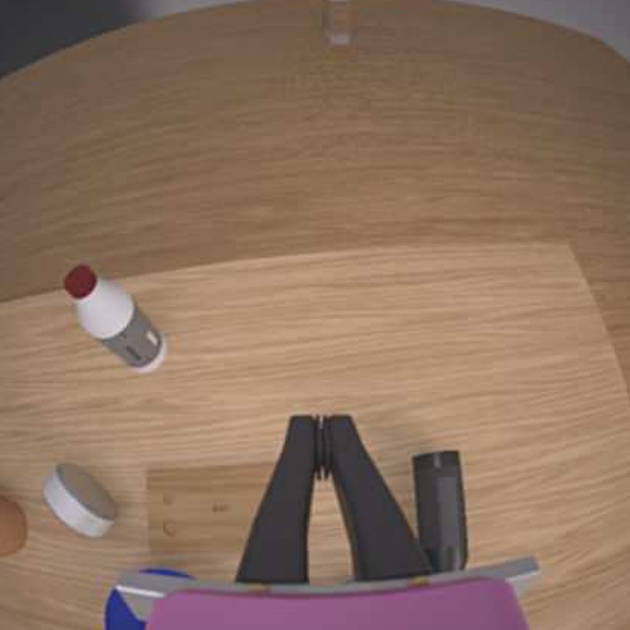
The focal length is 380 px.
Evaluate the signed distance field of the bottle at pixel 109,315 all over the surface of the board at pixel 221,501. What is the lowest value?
12 cm
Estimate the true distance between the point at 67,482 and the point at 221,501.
16 cm
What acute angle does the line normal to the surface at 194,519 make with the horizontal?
90°
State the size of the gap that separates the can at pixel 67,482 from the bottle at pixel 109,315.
13 cm
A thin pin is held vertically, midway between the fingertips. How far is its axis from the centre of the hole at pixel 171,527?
16 cm
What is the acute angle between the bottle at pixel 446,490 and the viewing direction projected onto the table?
1°
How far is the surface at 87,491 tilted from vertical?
0°
